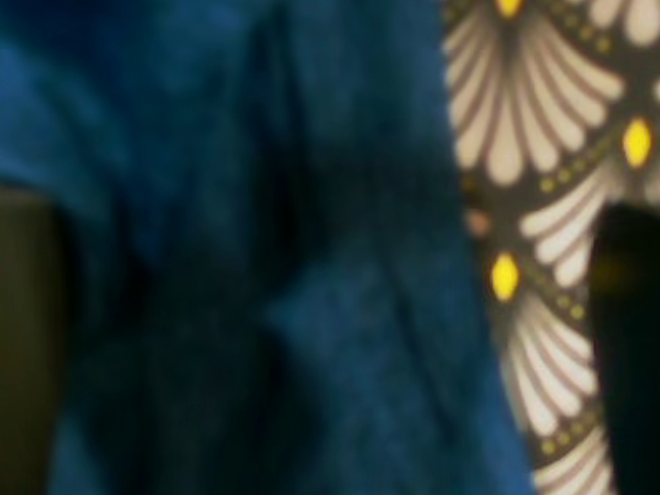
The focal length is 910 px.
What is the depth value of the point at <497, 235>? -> Roughly 131 millimeters.
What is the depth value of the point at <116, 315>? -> Roughly 114 millimeters.
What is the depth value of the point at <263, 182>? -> Roughly 113 millimeters.
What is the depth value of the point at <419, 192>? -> Roughly 121 millimeters.
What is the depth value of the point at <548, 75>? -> Roughly 129 millimeters.
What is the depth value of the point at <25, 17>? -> Roughly 96 millimeters.
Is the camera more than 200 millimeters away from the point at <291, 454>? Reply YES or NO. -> NO.
